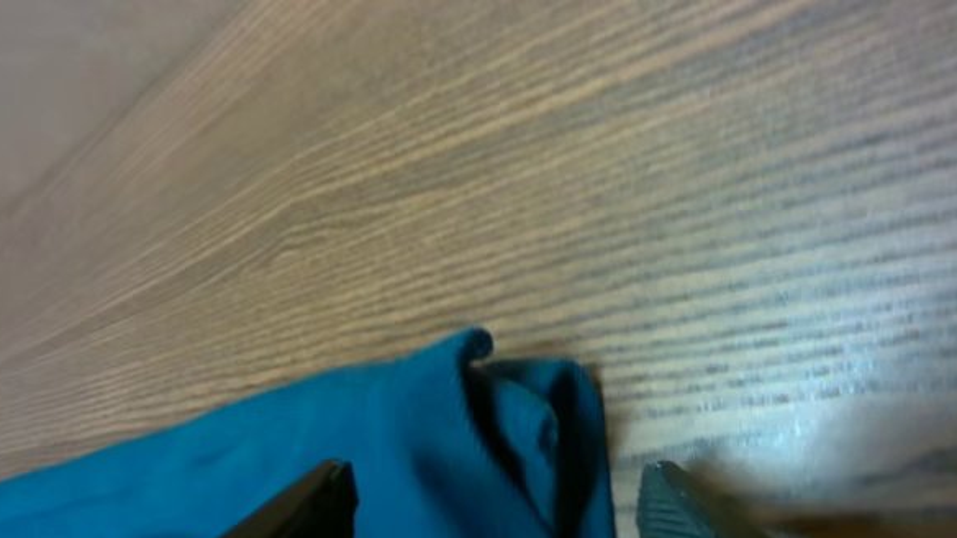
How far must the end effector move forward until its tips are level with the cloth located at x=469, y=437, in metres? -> 0.028 m.
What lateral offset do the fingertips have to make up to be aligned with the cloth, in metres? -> 0.006 m left.
